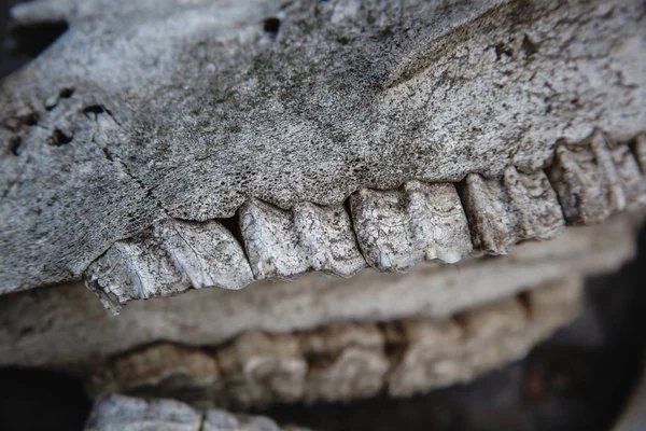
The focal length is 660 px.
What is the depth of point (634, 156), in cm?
17.0
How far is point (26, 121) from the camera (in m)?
0.137
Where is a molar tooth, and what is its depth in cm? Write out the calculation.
Pixel: (169, 263)
Endpoints: (85, 278), (240, 250)
Span in pixels = √((240 - 85)² + (278 - 250)²) = 158 px
True span ≈ 3.6 cm
Distance from the camera = focal length · true span / span in pixels = 660 · 3.6 / 158 = 15.0 cm
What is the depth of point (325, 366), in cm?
21.9
